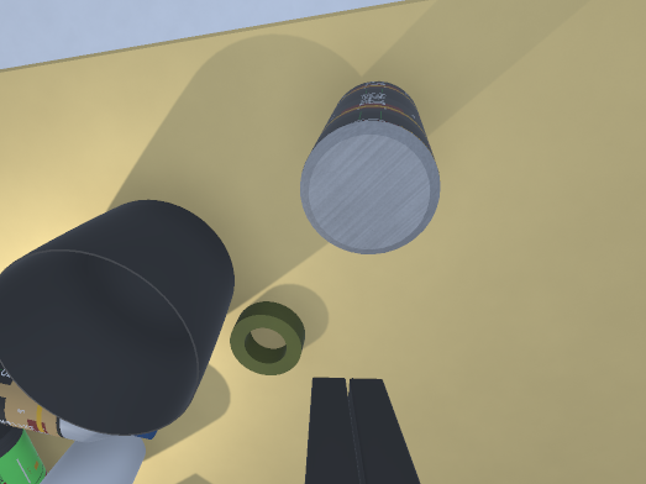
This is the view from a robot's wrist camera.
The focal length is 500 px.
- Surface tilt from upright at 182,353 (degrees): 5
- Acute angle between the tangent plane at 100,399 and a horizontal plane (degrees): 87
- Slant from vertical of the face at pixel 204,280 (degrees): 4
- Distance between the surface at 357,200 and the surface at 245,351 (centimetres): 22
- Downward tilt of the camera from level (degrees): 65
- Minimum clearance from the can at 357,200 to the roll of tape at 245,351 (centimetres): 12
